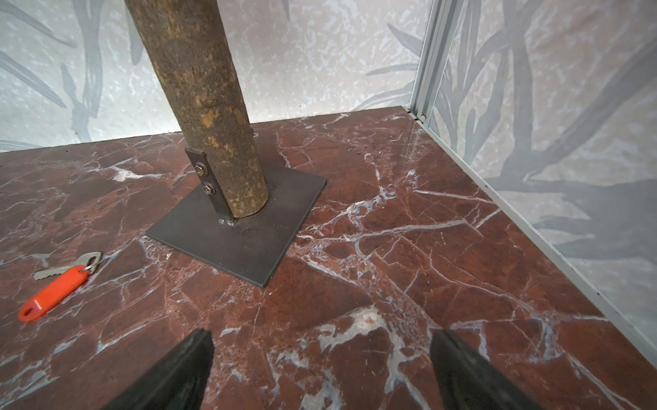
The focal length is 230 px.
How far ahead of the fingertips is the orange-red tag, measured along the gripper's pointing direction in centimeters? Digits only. 9.0
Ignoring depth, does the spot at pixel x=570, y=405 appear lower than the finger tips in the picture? yes
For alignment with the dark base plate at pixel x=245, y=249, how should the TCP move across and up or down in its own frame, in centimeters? left: 7.4, down: 4.4
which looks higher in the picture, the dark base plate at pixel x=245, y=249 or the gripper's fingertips the dark base plate at pixel x=245, y=249
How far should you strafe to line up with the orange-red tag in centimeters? left: 21.6
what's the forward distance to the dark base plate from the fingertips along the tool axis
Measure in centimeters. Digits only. 11.6
